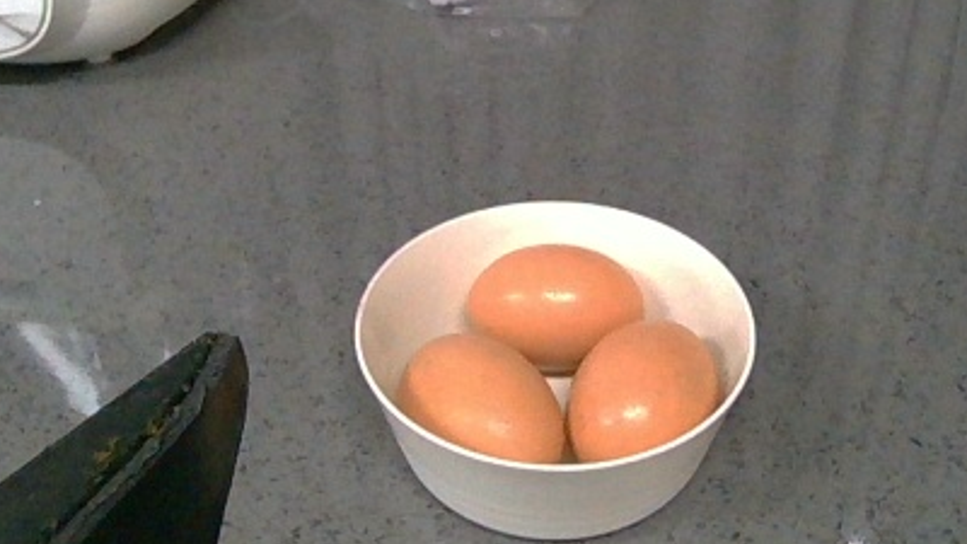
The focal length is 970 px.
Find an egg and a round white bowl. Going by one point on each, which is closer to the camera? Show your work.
Egg: pixel (646, 385), depth ≈ 26.4 cm
Round white bowl: pixel (414, 298), depth ≈ 31.6 cm
Compare the depths: 26.4 < 31.6
Answer: egg
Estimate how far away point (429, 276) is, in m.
0.322
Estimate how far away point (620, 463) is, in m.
0.246
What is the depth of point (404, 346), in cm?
30.7
